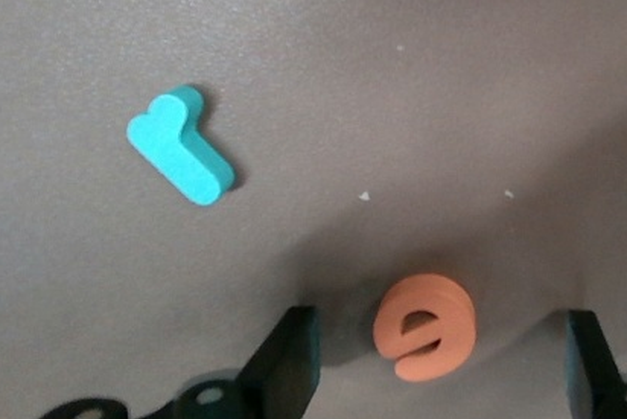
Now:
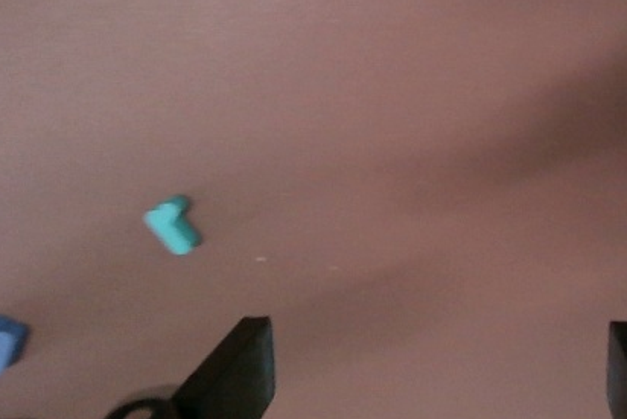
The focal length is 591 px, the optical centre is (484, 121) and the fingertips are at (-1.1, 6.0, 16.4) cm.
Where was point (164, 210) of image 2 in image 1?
[163, 115]
